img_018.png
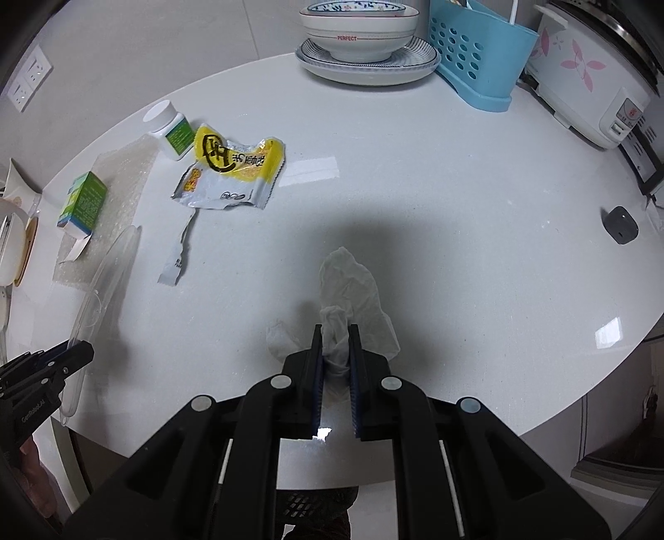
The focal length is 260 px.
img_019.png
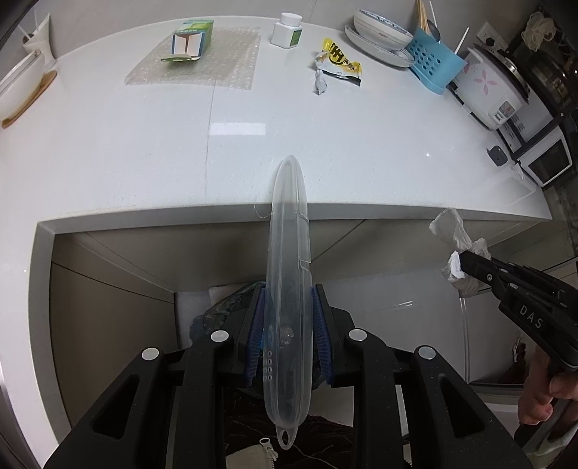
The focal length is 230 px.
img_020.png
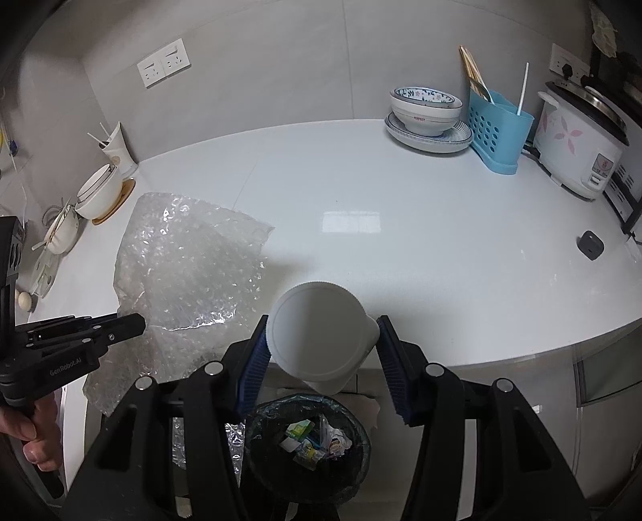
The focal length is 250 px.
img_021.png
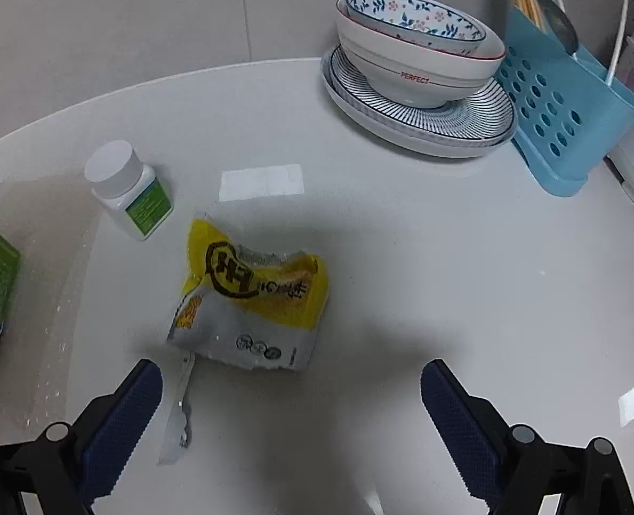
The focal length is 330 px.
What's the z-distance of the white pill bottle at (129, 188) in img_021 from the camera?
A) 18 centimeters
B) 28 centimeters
A
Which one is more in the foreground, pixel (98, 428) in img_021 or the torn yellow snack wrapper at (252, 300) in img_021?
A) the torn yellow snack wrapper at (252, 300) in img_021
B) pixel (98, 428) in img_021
B
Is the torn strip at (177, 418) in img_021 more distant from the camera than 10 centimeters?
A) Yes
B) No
A
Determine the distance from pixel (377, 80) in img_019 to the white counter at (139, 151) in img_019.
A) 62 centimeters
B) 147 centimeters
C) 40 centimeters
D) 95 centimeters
C
